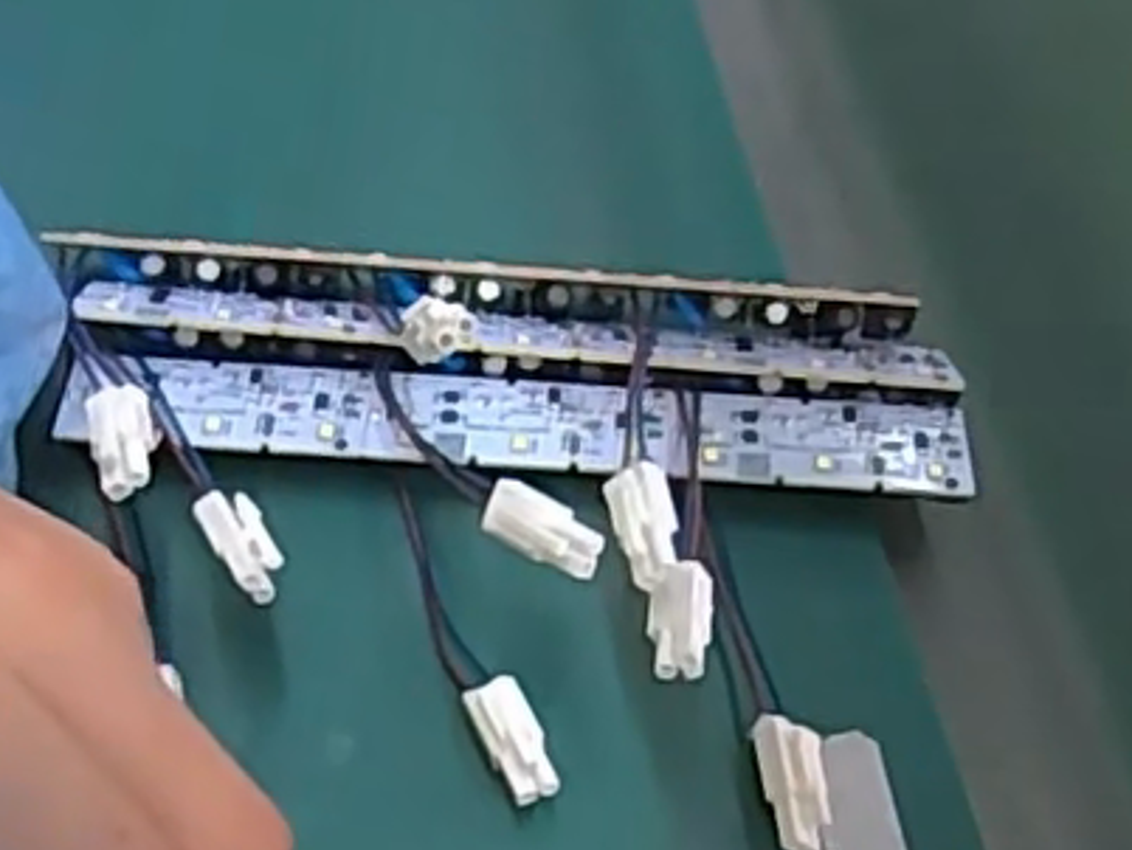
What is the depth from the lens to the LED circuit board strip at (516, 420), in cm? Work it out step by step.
Edge pixels: (169, 403), (971, 454)
True span across the line of sight ≈ 17.1 cm
Span in pixels = √((971 − 169)² + (454 − 403)²) = 804 px
Focal length ≈ 1590 px
Distance from the camera = focal length × true span ÷ span in pixels = 1590 × 17.1 ÷ 804 = 33.8 cm
